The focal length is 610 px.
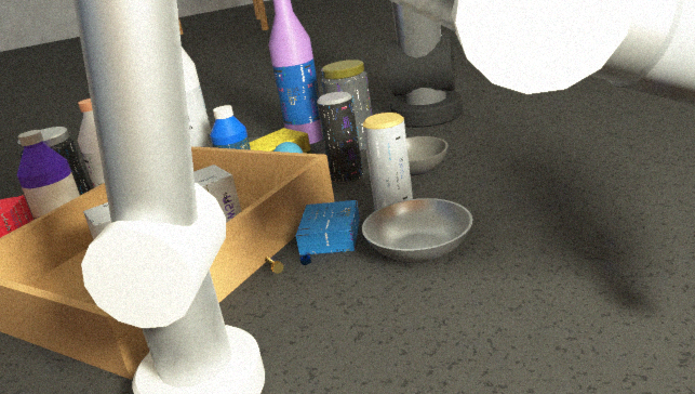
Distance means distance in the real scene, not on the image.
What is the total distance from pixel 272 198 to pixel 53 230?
1.037 ft

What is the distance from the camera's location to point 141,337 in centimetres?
59.6

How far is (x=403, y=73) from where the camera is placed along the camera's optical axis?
1111mm

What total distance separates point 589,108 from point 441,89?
25.9 cm

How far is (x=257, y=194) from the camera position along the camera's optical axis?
952mm

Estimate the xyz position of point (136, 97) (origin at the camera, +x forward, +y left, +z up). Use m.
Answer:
(0.409, 0.143, 0.067)

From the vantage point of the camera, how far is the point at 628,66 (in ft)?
1.16

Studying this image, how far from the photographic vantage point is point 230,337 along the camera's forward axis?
57.1cm

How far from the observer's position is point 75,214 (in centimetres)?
84.6

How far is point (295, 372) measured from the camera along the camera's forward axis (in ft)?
1.85

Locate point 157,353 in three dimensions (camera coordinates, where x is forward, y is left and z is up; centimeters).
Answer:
(50.6, 16.0, -13.1)

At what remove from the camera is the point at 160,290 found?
1.496ft

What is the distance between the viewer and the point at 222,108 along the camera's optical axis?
975 millimetres

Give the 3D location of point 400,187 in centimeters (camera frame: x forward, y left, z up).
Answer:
(79.6, -6.8, 1.2)
